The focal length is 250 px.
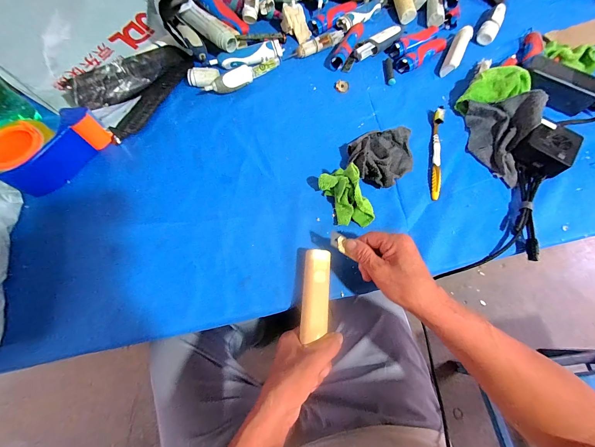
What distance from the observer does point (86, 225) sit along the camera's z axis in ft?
1.24

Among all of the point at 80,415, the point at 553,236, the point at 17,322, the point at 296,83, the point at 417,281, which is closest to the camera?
the point at 417,281

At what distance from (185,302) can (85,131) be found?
1.024 feet

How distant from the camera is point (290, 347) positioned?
1.014 ft

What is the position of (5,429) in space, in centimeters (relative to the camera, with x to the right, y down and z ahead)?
(-99.3, 69.9, 85.9)

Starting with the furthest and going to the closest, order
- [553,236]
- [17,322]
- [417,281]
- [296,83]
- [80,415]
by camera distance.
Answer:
1. [80,415]
2. [296,83]
3. [553,236]
4. [17,322]
5. [417,281]

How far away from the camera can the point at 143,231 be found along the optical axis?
15.17 inches

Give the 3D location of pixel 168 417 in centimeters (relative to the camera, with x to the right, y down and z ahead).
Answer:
(-20.3, 30.5, 39.8)

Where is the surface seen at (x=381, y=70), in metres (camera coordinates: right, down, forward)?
(0.172, -0.314, 0.518)

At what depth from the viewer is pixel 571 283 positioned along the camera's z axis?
99.9 cm

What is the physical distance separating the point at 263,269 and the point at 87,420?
0.98m

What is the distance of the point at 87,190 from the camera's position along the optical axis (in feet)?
1.31

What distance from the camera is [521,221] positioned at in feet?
1.30

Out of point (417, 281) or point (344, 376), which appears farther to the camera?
point (344, 376)

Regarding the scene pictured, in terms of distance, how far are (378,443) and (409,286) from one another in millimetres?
242

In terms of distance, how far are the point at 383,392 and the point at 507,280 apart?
94.7cm

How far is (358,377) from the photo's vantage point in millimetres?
413

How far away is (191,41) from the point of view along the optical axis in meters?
0.49

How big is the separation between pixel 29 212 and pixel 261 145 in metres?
0.37

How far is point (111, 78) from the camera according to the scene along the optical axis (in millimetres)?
439

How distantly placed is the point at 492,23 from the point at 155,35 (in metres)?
0.72

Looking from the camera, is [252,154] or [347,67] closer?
[252,154]

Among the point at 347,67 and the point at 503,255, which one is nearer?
the point at 503,255
